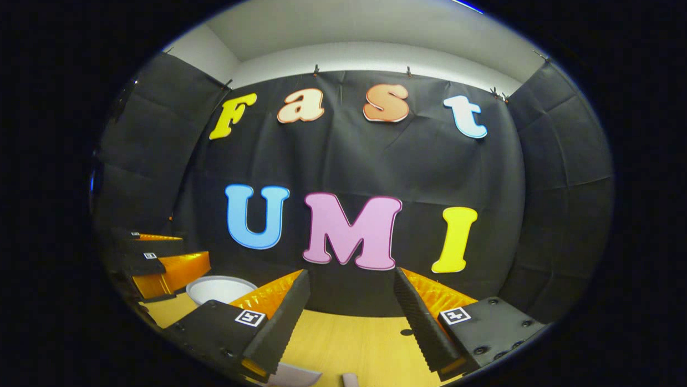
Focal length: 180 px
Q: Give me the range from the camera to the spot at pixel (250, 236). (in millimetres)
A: The spot at pixel (250, 236) sits about 489mm away.
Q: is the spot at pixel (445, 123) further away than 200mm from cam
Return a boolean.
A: True
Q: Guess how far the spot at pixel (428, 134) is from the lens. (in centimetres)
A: It's roughly 47.3cm from the lens.
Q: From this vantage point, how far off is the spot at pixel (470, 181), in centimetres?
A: Around 42.9cm.
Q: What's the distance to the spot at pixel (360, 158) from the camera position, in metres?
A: It's about 0.474m away.
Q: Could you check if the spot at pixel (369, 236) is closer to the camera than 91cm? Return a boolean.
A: True
